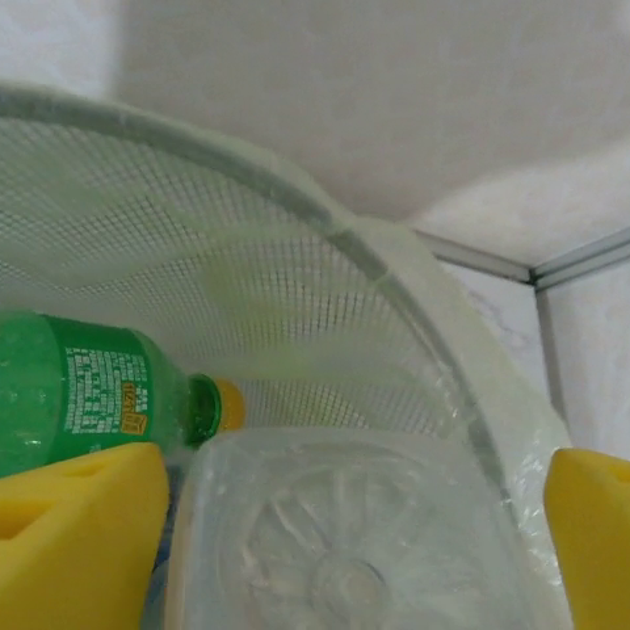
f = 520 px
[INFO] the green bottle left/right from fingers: Left by 9 centimetres
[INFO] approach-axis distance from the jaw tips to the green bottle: 4 centimetres
